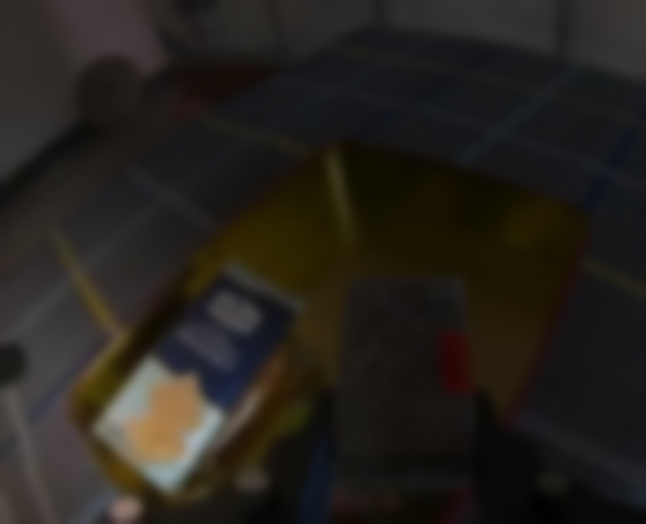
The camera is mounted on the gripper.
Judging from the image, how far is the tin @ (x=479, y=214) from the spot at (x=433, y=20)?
38.4 inches
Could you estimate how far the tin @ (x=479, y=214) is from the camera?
9.6 inches
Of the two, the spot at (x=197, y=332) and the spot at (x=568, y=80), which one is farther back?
the spot at (x=568, y=80)
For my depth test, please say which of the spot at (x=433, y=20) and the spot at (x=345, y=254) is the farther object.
the spot at (x=433, y=20)
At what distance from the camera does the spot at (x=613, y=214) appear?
9.7 inches
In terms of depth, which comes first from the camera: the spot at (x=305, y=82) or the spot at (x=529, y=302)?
the spot at (x=529, y=302)
